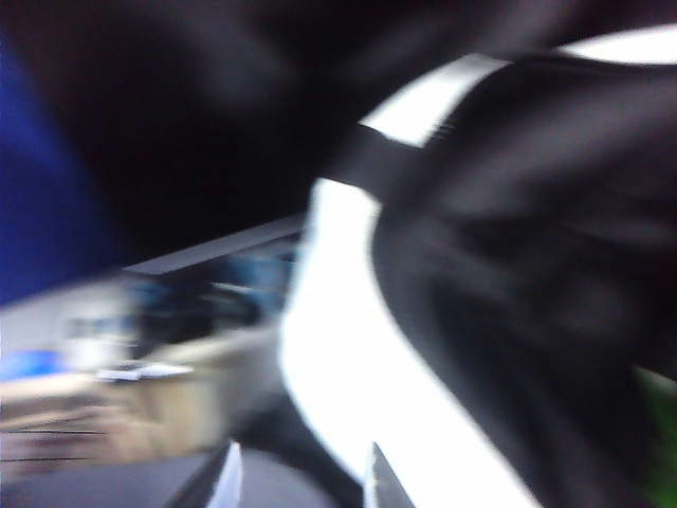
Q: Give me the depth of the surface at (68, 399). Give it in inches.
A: 11 inches
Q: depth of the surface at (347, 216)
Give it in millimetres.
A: 227 millimetres
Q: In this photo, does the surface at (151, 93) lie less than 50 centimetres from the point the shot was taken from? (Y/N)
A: Y
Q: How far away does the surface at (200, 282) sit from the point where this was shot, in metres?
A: 0.32 metres
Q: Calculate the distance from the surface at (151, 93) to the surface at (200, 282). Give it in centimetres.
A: 13 centimetres
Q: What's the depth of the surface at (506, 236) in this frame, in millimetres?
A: 247 millimetres
